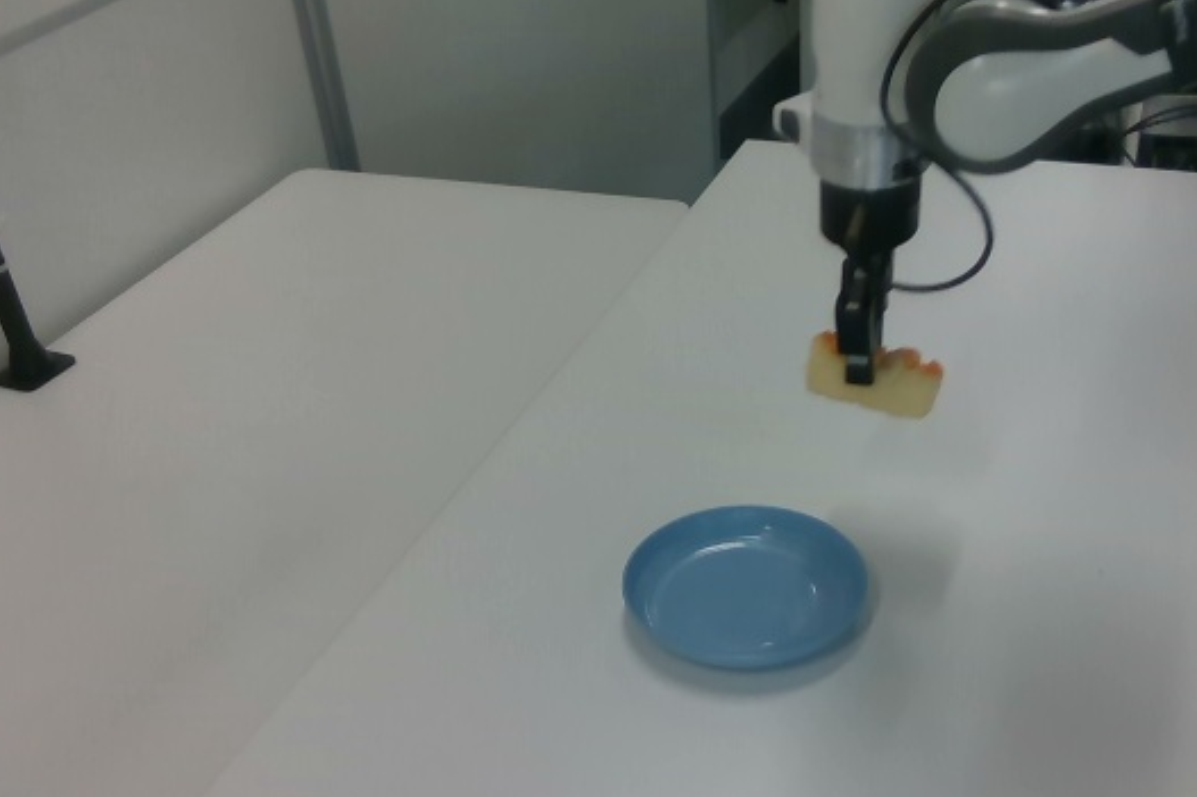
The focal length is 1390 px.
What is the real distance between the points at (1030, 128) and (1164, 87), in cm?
7.8
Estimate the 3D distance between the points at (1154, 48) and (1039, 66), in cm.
6.5
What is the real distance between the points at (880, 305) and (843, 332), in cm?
4.1
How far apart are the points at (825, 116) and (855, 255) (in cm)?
10.7
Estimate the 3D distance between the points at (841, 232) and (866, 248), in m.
0.022
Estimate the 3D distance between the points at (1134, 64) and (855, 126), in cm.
20.3
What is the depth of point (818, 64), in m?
0.947
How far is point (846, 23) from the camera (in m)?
0.905
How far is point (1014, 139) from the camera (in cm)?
83.7
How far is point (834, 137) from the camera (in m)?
0.962
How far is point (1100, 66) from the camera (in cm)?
80.9
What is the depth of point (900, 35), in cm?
90.4
